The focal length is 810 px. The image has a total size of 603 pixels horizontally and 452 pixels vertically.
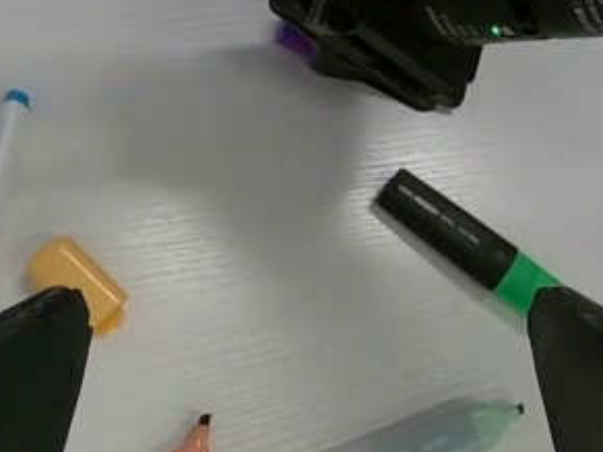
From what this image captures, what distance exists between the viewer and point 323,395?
0.36 metres

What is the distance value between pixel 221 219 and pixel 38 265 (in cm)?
8.4

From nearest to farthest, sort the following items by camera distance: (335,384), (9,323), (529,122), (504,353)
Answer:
(9,323)
(335,384)
(504,353)
(529,122)

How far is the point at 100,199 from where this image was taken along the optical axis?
36.4cm

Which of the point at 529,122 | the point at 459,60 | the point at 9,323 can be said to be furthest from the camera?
the point at 529,122

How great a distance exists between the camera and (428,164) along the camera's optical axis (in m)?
0.42

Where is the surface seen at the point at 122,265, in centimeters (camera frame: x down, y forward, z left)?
(1.7, 35.8, 7.8)

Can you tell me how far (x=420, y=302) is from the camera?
1.286ft

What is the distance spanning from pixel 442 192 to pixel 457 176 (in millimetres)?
14

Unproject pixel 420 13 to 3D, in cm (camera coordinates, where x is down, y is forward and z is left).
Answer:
(-7.8, 29.4, -4.4)

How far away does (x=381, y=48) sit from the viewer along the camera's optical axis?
307 millimetres

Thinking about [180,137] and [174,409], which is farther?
[180,137]

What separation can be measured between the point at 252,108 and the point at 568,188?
0.18 m

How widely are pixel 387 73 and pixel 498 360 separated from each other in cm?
15.3

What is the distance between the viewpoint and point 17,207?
35.3 centimetres

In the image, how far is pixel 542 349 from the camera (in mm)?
143

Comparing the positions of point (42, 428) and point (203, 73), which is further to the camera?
point (203, 73)

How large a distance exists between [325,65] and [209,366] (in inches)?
6.06

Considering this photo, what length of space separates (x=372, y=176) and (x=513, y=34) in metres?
0.14

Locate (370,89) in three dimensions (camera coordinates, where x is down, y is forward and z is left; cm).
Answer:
(-7.1, 41.9, -3.6)

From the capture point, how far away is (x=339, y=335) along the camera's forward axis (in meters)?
0.38

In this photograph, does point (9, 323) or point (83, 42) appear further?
point (83, 42)

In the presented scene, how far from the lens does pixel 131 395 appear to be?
0.34 m
